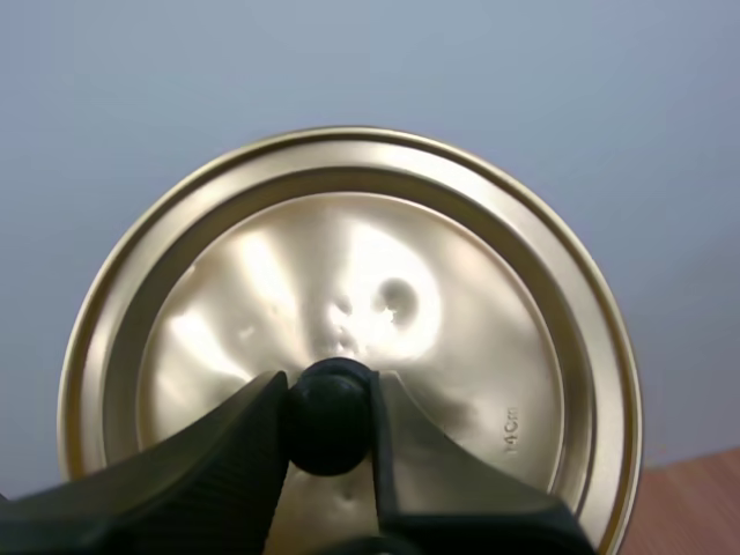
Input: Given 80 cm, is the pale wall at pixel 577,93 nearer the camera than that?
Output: yes
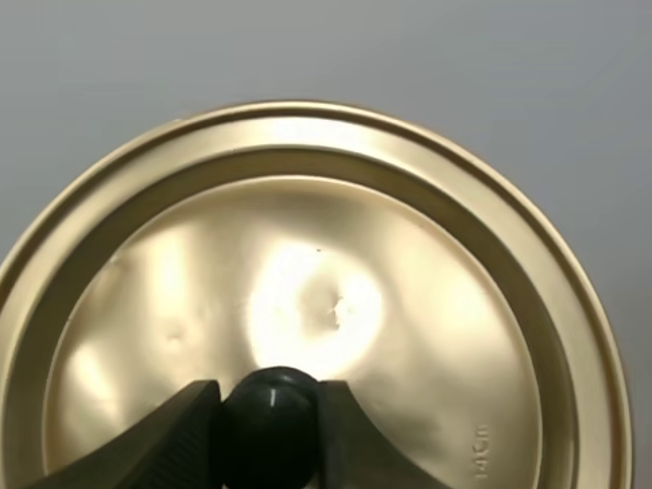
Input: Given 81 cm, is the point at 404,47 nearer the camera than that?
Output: yes
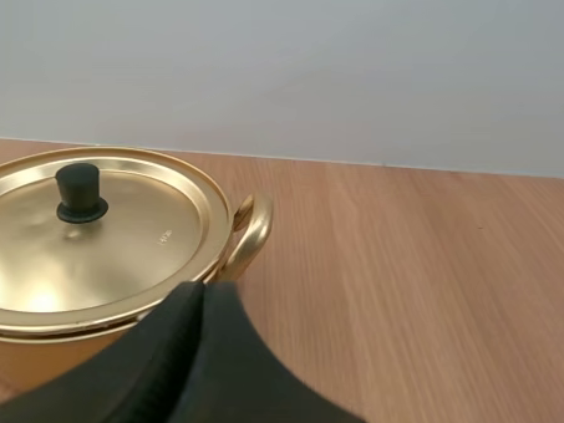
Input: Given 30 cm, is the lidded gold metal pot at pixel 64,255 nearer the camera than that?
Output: yes
